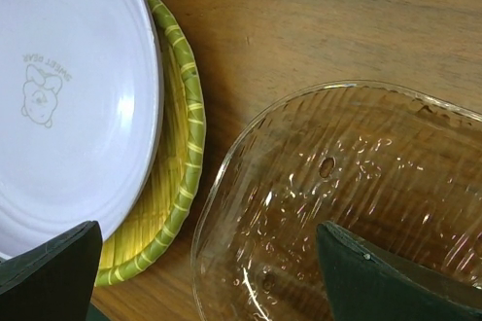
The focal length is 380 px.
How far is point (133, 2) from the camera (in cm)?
17.9
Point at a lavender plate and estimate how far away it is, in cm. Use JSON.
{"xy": [36, 89], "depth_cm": 23.0}
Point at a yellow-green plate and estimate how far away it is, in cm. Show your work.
Position in the image: (174, 148)
Opposite edges: (141, 271), (179, 26)
Apparent size = sqrt((179 - 141)^2 + (271 - 26)^2) = 248 px
Real size: about 12.3 cm
Depth = focal length * real size / apparent size = 380 * 12.3 / 248 = 18.8 cm
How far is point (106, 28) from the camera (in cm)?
19.8
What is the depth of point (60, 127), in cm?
22.5
